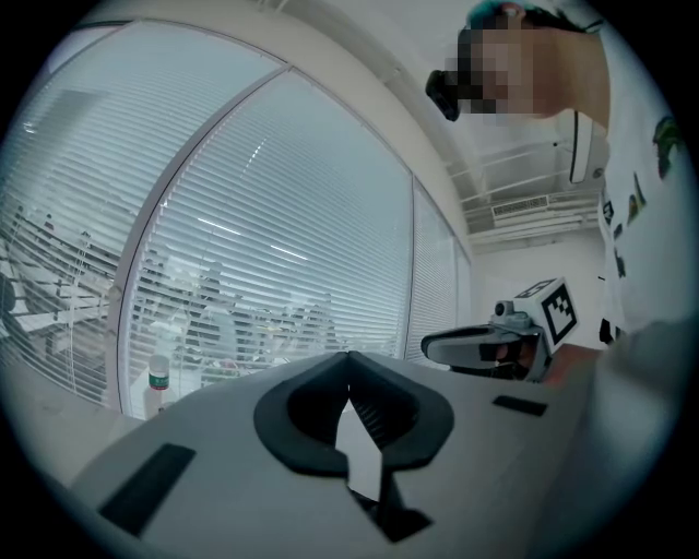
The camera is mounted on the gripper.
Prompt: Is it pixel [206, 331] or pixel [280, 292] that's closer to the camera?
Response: pixel [206, 331]

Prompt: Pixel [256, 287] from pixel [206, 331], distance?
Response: roughly 0.176 m

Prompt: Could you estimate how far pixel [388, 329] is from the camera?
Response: roughly 0.808 m

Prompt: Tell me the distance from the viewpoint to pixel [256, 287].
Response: roughly 0.429 m

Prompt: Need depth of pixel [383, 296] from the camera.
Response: roughly 0.806 m

